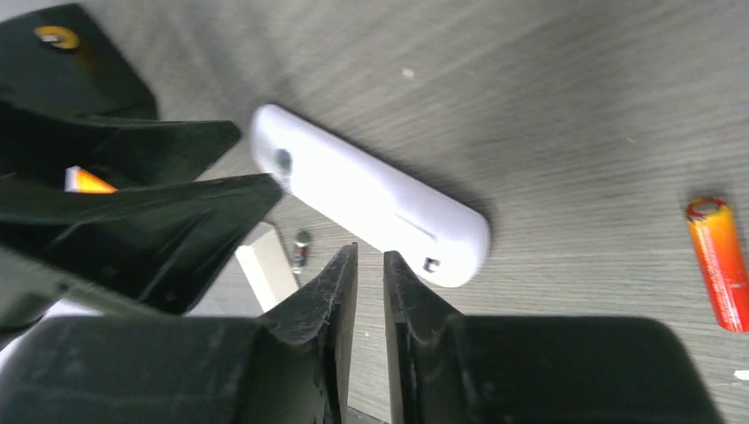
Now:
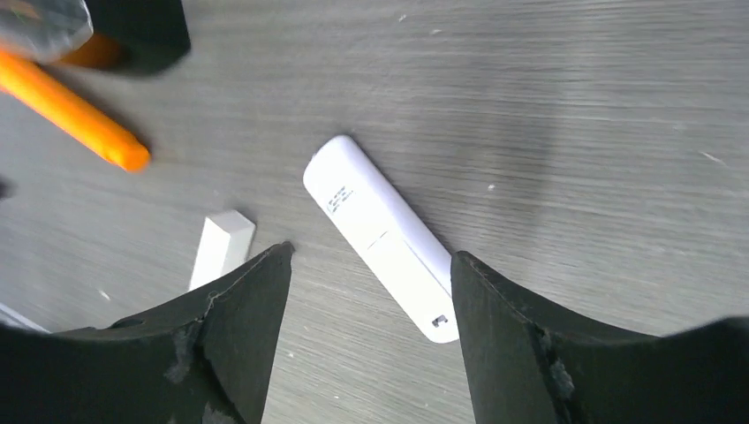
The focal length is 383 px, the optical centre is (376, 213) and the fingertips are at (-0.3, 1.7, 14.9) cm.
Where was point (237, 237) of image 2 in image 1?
[263, 243]
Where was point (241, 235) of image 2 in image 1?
[266, 239]
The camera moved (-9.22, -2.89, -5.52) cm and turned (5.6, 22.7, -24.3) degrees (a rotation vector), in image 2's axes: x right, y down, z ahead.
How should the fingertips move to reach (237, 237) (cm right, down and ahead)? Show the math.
Same point in image 1: (263, 243)
Lens distortion: small
Corrected for the turn = (263, 243) rotated by (-5.6, -22.7, 24.3) degrees = (55, 193)
Parallax in x = 55 - 237 = -182 px
Pixels from centre = 55 - 376 = -321 px
Depth = (focal length * move right - pixels from centre * move ahead) / parallax = (383 * (-9.22) - (-321) * (-5.52)) / (-182) = (-3531.26 - 1771.92) / (-182) = -5303.18 / (-182) = 29.1 cm
Right of the camera = (x - centre x) * depth / focal length = (237 - 376) * 29.1 / 383 = -10.6 cm
Down from the camera = (y - centre y) * depth / focal length = (237 - 213) * 29.1 / 383 = 1.8 cm
From the fingertips = (right, down, depth) - fingertips = (-10.6, 1.8, 29.1) - (-0.3, 1.7, 14.9) = (-10.3, 0.1, 14.2) cm
Between the fingers? no
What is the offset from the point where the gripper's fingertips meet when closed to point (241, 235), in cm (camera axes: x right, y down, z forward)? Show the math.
Same point in image 1: (266, 239)
Lens distortion: small
Corrected for the turn = (266, 239) rotated by (-5.6, -22.7, 24.3) degrees = (62, 190)
Parallax in x = 62 - 241 = -179 px
Pixels from centre = 62 - 376 = -314 px
Depth = (focal length * move right - pixels from centre * move ahead) / parallax = (383 * (-9.22) - (-314) * (-5.52)) / (-179) = (-3531.26 - 1733.28) / (-179) = -5264.54 / (-179) = 29.4 cm
Right of the camera = (x - centre x) * depth / focal length = (241 - 376) * 29.4 / 383 = -10.4 cm
Down from the camera = (y - centre y) * depth / focal length = (235 - 213) * 29.4 / 383 = 1.7 cm
From the fingertips = (right, down, depth) - fingertips = (-10.4, 1.7, 29.4) - (-0.3, 1.7, 14.9) = (-10.1, 0.0, 14.5) cm
Between the fingers? no
